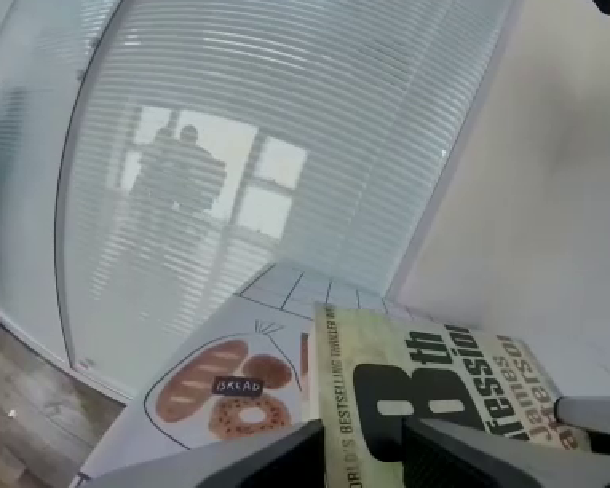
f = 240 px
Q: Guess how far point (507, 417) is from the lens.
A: 8.9 centimetres from the camera.
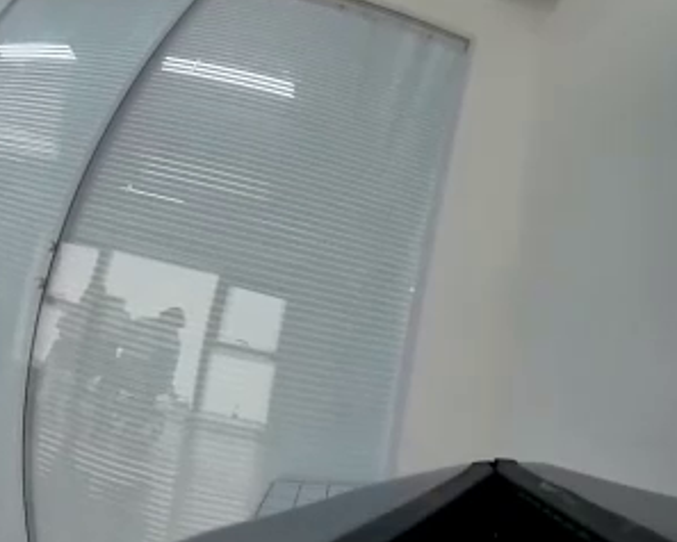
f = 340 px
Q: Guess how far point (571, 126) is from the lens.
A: 79.0 centimetres from the camera.
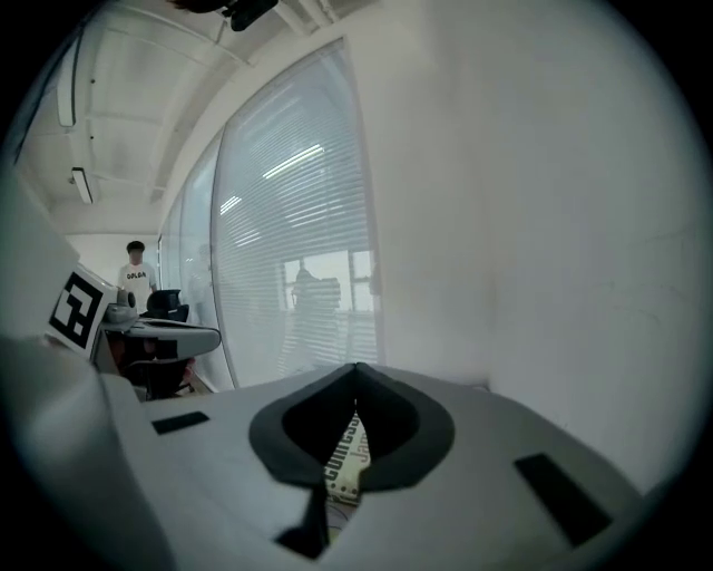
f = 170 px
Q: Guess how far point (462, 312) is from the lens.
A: 35.1 centimetres from the camera.
